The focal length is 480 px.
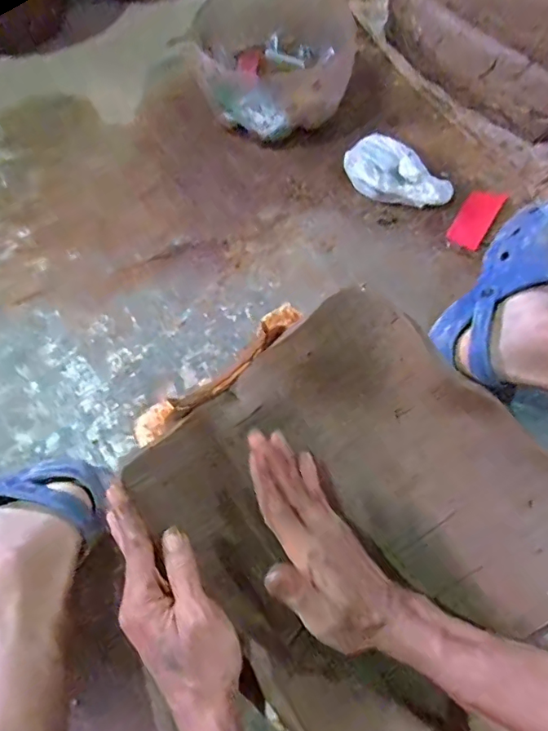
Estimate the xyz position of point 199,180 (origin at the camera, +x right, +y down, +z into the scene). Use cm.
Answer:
(-11.3, -27.9, 72.2)

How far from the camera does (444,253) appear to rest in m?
0.676

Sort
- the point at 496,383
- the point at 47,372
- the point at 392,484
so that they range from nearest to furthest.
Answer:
the point at 392,484 → the point at 496,383 → the point at 47,372

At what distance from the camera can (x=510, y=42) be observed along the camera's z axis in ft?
2.160

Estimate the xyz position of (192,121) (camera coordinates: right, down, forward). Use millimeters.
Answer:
(-131, -389, 759)

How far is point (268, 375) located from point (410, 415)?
0.139 m

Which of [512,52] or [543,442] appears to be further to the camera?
[512,52]

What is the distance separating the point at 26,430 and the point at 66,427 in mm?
49

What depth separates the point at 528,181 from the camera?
2.364ft

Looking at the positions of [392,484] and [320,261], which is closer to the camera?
[392,484]

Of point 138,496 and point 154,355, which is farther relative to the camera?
point 154,355

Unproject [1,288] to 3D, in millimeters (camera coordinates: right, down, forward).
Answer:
(-380, -107, 662)

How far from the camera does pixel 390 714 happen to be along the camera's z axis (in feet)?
1.209

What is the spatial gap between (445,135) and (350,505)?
60.3 centimetres

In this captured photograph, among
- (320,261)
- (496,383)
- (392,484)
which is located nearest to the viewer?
(392,484)

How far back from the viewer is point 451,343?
536 millimetres

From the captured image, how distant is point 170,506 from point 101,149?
58.8 cm

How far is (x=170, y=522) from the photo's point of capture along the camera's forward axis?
40.5 centimetres

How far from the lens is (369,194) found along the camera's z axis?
27.80 inches

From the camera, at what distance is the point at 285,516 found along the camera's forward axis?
386 millimetres

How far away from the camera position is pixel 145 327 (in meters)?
0.636

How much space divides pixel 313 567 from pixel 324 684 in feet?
0.279

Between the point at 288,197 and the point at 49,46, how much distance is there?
0.682 meters
